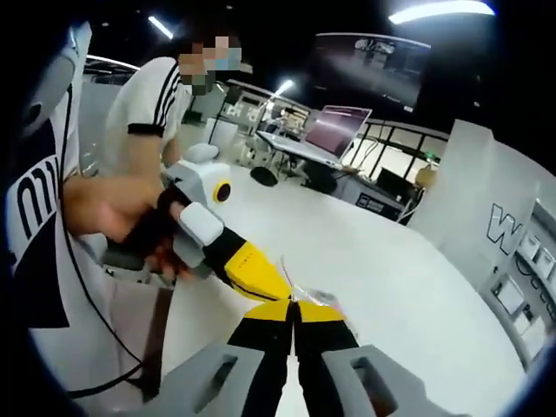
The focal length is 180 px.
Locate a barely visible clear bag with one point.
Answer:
[314,298]

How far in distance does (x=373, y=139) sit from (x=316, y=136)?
4.545 metres

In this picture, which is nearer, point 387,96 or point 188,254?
point 188,254

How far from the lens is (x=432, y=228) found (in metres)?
2.091

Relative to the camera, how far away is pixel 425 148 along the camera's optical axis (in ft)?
9.561

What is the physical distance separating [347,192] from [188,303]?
2480 millimetres

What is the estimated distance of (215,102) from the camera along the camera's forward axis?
4.117 meters

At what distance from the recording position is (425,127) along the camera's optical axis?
112.34 inches

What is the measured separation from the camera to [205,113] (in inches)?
165.44

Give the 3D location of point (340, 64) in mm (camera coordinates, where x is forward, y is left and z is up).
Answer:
(558, -225, 650)

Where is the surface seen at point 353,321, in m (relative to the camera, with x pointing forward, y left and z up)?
(0.201, -0.085, -0.136)

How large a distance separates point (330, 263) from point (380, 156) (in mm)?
4704

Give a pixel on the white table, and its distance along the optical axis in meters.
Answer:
(391, 261), 0.421 meters

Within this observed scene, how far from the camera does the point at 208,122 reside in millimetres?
3214

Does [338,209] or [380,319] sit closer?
[380,319]

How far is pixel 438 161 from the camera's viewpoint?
2.584 meters

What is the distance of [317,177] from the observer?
2633 millimetres

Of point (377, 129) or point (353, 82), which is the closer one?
point (353, 82)

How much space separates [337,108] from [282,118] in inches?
196.96
